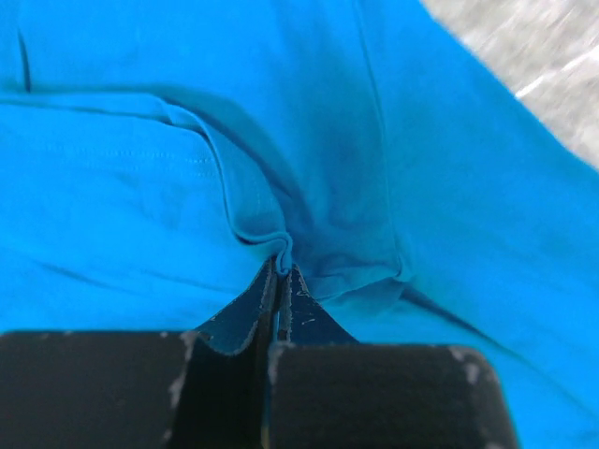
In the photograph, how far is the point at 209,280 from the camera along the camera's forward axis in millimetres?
182

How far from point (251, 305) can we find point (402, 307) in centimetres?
12.4

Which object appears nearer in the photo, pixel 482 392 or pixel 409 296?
pixel 482 392

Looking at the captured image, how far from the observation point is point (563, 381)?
0.220 meters

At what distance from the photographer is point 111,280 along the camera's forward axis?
181mm

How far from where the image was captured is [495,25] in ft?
0.465

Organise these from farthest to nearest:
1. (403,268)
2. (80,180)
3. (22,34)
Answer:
(403,268)
(80,180)
(22,34)

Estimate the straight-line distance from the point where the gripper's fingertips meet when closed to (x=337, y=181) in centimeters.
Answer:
4.8

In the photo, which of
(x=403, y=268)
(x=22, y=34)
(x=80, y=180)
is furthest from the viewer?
(x=403, y=268)

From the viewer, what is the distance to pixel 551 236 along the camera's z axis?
18.0cm

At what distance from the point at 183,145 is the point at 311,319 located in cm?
10.3

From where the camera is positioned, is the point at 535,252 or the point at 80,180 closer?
the point at 80,180

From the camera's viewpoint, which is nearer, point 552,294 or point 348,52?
point 348,52

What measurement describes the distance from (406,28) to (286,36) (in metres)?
0.047

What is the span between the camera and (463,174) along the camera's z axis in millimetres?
167

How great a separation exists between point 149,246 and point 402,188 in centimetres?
12.2

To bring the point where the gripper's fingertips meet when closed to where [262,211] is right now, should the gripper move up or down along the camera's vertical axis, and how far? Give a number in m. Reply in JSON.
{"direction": "up", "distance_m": 0.025}

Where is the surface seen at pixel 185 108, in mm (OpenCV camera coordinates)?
(-47, -49, 152)

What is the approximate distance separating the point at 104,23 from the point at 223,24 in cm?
4.5

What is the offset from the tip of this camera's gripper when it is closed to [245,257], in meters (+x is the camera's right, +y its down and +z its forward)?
(-0.019, -0.003, 0.028)

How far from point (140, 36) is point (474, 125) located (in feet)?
0.465

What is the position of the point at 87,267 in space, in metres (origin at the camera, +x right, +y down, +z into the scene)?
(-0.103, 0.020, 0.178)

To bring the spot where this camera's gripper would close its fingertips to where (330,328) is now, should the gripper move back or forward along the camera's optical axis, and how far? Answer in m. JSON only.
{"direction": "back", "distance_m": 0.066}

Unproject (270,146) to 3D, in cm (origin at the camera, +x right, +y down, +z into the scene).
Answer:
(-1.2, -3.5, 15.9)

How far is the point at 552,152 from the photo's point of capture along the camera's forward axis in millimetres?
163

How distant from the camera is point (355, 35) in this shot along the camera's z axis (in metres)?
0.141

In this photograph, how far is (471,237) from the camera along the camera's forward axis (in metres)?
0.180
